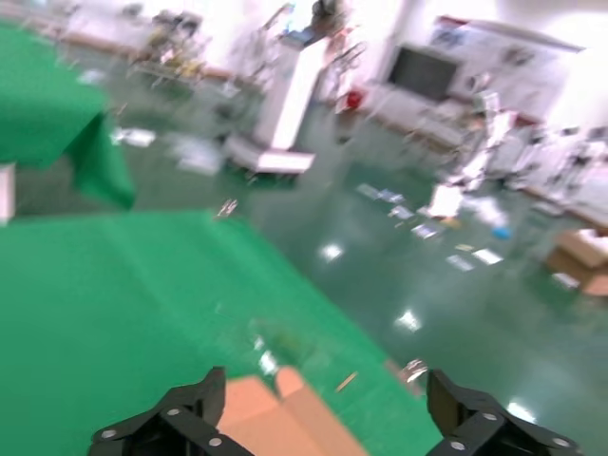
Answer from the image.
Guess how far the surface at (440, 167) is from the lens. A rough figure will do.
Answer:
Approx. 18 feet.
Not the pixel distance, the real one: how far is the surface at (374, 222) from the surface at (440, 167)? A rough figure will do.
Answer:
Approx. 9 feet.
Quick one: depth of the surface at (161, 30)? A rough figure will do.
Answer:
Approx. 17 feet.
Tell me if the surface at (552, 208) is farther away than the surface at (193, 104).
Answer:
Yes.
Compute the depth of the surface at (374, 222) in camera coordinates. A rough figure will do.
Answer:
Approx. 11 feet.
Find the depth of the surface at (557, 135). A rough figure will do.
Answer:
Approx. 18 feet.
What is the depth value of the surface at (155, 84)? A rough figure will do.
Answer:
Approx. 15 feet.
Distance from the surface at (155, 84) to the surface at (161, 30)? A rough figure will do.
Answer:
Approx. 3 feet.
